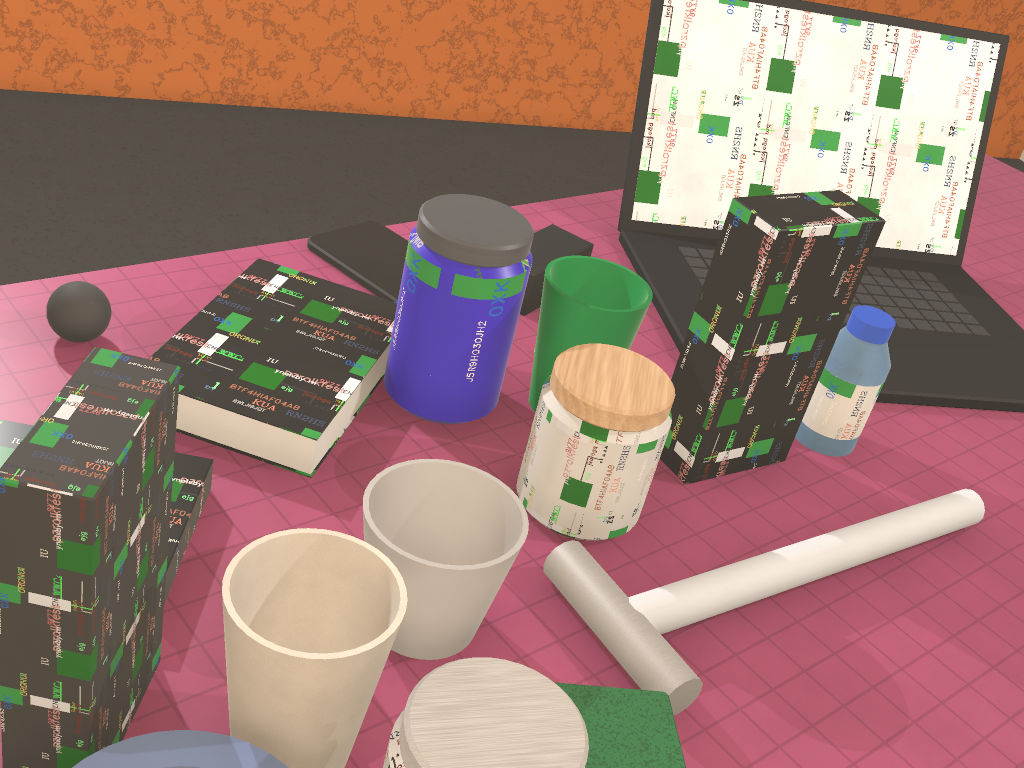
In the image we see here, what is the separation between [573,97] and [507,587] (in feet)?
9.850

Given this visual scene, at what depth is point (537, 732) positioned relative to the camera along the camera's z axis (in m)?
0.465

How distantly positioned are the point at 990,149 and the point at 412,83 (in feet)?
7.035

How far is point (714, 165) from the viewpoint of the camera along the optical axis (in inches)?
42.59

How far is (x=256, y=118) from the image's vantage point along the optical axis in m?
3.137

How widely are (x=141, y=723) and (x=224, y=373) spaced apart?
0.817 feet

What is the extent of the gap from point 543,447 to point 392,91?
2.769m

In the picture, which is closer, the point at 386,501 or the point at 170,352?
the point at 386,501

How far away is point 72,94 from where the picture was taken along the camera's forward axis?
3.020m

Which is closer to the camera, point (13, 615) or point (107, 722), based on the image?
point (13, 615)

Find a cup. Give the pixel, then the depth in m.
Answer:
(448, 533), 0.644 m

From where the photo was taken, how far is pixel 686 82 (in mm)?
1056

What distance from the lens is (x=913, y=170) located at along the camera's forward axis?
113.3 centimetres

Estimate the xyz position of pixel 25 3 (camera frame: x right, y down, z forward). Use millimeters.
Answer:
(-1171, -916, 2862)

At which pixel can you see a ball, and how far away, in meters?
(78,311), 0.753 meters

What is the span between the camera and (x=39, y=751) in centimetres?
48.0

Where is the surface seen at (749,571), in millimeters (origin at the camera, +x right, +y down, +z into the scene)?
(137, 108, 686)

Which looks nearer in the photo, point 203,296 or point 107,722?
point 107,722

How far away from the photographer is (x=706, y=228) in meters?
1.095
